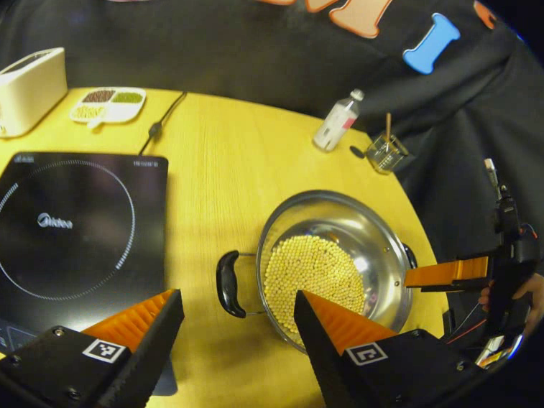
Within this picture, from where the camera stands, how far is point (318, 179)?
469mm

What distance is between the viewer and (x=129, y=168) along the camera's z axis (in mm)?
258

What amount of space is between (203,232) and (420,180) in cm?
91.8

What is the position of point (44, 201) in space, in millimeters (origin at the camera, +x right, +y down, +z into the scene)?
(-273, -2, 175)

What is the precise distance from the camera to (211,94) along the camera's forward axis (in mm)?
513

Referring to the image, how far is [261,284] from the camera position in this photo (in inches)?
8.27

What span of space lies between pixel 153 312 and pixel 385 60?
73.1cm

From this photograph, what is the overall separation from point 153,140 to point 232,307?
35.5 cm

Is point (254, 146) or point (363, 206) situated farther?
point (254, 146)

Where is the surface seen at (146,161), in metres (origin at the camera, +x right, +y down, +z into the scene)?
(-0.171, -0.066, 0.276)

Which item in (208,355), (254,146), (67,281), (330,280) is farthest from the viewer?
(254,146)

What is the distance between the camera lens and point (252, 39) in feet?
1.271

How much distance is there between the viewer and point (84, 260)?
0.556ft

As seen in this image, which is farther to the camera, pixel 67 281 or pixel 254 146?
pixel 254 146

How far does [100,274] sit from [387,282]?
0.390 meters

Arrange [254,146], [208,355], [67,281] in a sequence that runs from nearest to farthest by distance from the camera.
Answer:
[67,281] → [208,355] → [254,146]

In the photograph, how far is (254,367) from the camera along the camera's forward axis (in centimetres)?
21.0

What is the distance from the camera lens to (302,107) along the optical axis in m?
0.600

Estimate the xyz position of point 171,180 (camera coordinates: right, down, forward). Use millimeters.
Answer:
(-156, -42, 332)

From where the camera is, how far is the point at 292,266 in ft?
1.010

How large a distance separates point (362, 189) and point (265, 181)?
0.810 ft

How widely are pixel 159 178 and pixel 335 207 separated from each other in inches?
10.07

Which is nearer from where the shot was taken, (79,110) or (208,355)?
(208,355)
